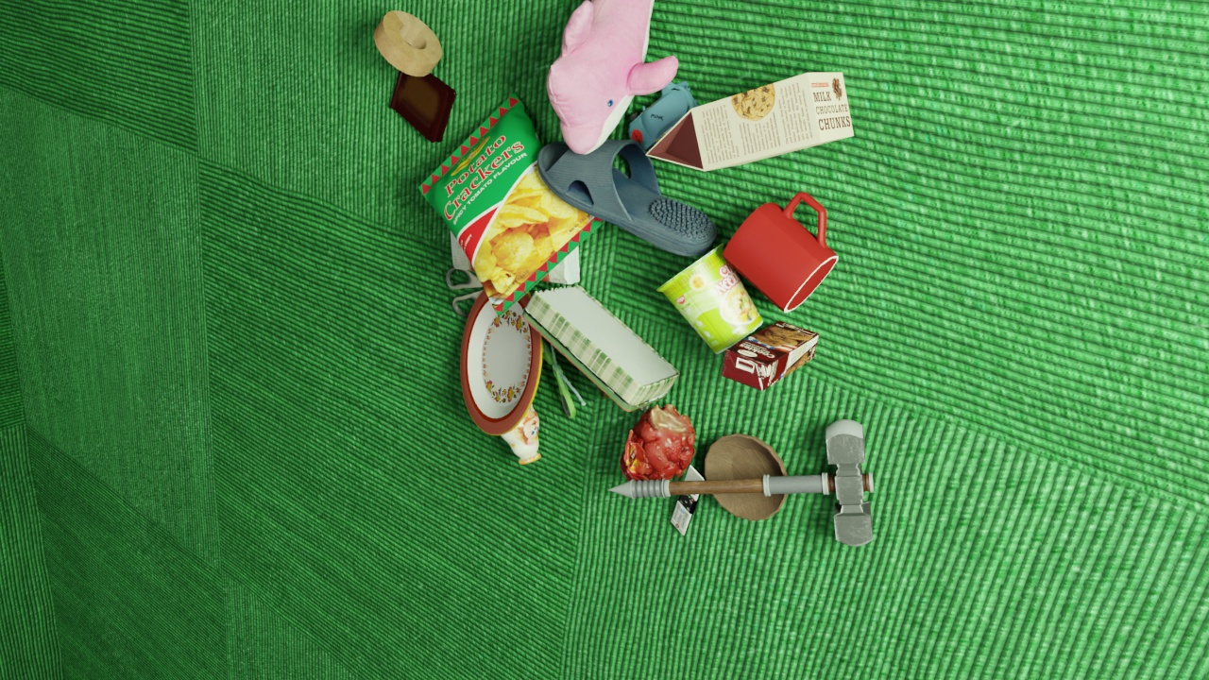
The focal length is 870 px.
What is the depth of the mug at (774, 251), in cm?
97.9
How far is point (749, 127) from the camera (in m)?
0.931
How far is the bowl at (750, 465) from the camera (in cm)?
111.2
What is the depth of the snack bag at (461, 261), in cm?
125.1
